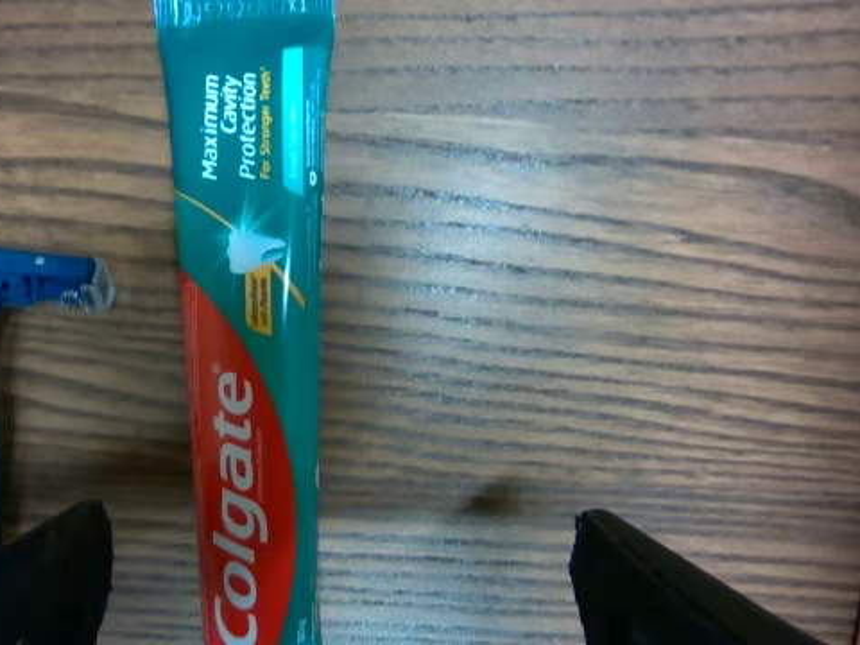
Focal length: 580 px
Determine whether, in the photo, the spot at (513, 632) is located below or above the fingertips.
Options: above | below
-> below
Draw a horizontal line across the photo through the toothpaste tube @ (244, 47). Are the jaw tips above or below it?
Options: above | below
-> below
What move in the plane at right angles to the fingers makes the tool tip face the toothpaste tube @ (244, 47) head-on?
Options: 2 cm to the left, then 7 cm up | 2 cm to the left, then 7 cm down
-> 2 cm to the left, then 7 cm up
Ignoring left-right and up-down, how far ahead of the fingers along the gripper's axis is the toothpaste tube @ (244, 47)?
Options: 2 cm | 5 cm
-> 5 cm
